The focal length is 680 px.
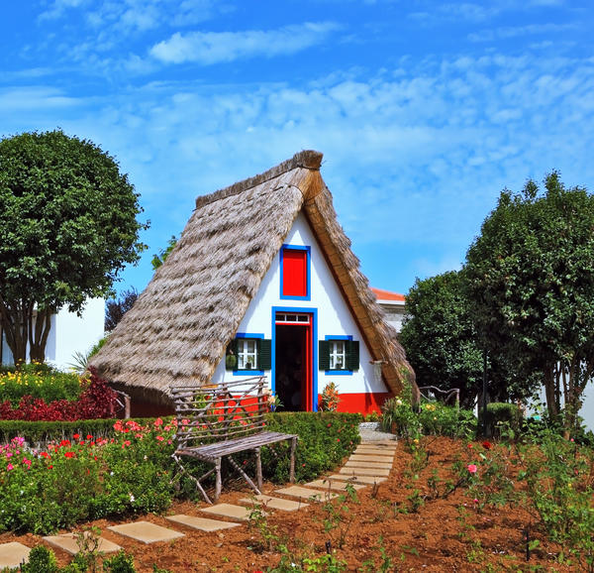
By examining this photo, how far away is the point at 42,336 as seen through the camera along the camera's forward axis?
26516 mm

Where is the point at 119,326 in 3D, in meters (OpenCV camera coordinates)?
(-4.99, 1.13, 19.08)

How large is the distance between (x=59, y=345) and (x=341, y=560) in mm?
29007

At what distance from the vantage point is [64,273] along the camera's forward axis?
2242 cm

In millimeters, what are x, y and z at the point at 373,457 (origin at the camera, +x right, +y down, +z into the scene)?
(1181, 2628, 10461)

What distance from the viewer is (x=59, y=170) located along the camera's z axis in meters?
21.8

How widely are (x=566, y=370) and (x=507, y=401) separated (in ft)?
29.0

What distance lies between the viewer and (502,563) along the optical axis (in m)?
5.40

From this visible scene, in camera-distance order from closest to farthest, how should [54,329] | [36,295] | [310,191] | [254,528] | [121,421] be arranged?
[254,528] < [121,421] < [310,191] < [36,295] < [54,329]

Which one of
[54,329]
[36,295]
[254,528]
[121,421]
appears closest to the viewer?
[254,528]

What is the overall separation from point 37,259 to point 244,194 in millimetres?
7990

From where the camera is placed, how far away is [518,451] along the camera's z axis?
10000 mm

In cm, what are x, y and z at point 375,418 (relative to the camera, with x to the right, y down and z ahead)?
(170, 286, 1469)

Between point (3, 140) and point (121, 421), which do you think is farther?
point (3, 140)

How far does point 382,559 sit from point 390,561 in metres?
0.24

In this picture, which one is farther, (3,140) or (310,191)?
(3,140)

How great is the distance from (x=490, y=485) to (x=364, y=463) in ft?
8.31

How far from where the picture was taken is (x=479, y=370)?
2039cm

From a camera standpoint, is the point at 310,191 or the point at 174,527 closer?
the point at 174,527

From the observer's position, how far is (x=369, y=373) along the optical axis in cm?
1552

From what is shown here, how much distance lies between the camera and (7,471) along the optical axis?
24.3 feet

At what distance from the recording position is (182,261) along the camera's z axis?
18297mm

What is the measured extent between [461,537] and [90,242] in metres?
18.4
